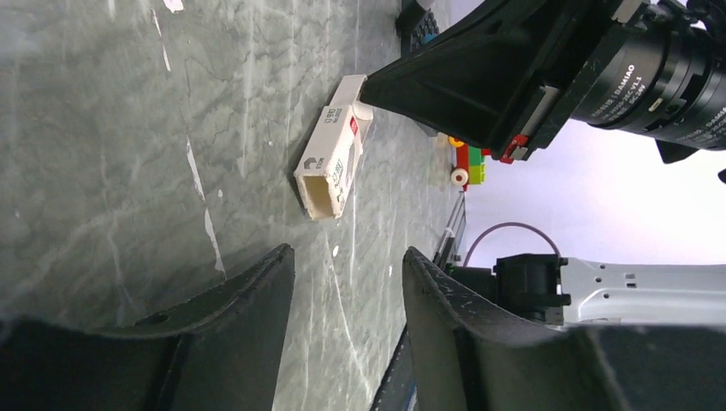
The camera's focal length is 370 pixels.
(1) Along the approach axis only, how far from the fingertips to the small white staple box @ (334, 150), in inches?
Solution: 1.9 inches.
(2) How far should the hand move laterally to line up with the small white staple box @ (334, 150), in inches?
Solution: Left 0.3 inches.
